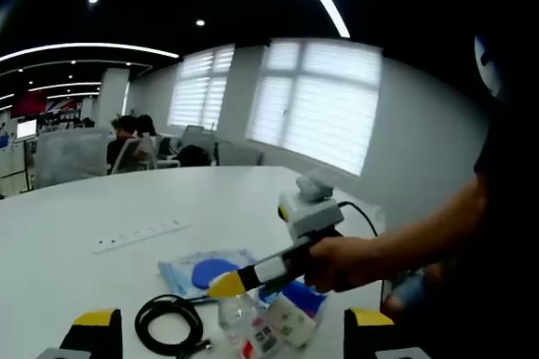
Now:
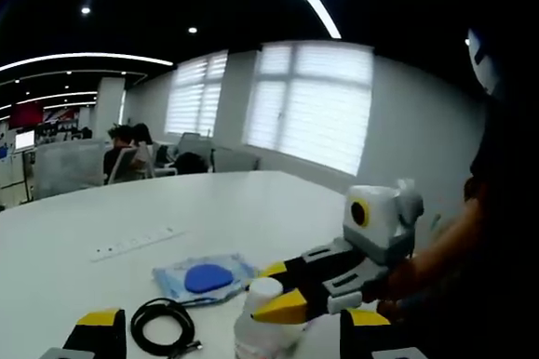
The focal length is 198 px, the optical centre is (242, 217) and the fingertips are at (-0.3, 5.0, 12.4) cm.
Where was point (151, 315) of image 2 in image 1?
[157, 312]
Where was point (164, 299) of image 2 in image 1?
[171, 296]
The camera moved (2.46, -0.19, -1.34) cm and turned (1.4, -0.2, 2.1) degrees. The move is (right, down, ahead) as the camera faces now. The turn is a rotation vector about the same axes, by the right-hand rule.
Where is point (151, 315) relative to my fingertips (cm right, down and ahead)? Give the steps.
Same point in image 1: (157, 312)
Lens distortion: too large to triangulate
Estimated depth ≈ 29.2 cm
Right of the camera ≈ -16.2 cm
Down from the camera ≈ 17.3 cm
From the fingertips = (right, down, depth) − fingertips = (-16.2, 17.3, 29.2) − (-0.3, 5.0, 12.4) = (-15.9, 12.3, 16.8) cm
Would closing now pinch that exact spot? no
